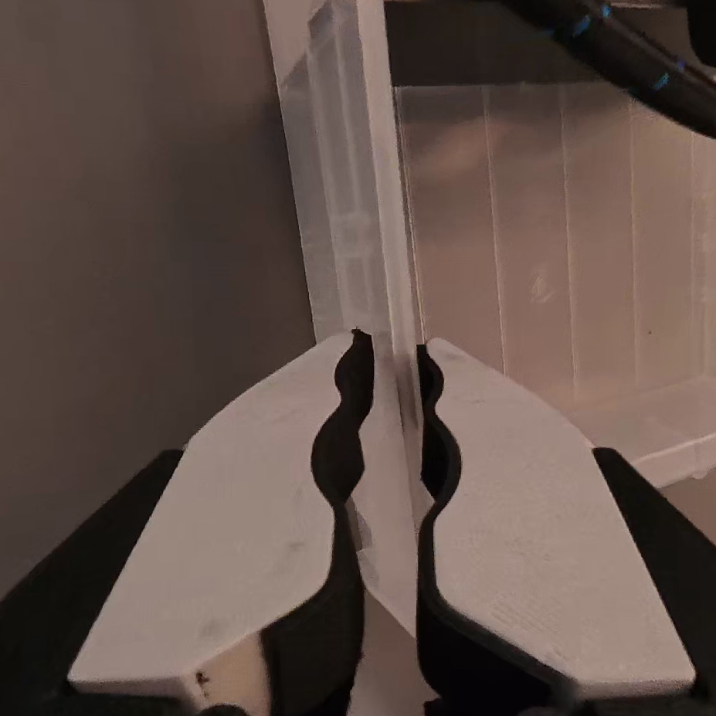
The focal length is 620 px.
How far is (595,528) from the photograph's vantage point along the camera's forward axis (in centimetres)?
7.8

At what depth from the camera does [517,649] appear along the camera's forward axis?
0.064 meters

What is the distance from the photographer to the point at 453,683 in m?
0.071

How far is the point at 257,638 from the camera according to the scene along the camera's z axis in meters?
0.067

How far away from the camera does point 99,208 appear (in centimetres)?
19.1

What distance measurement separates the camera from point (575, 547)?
0.076 m

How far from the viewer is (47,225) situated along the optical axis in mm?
186

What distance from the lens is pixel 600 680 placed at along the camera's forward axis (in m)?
0.061
